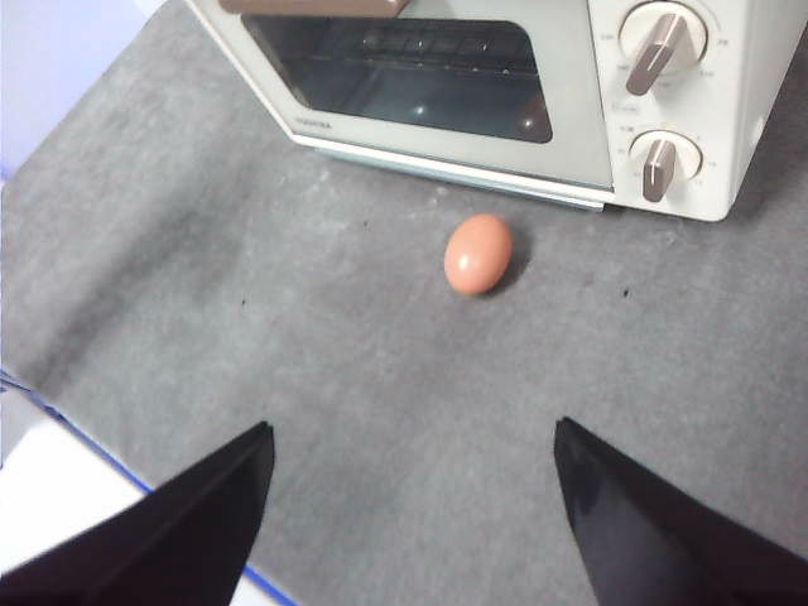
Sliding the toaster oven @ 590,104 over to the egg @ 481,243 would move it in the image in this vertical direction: down.
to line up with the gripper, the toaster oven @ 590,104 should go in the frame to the left.
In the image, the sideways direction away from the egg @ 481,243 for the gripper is left.
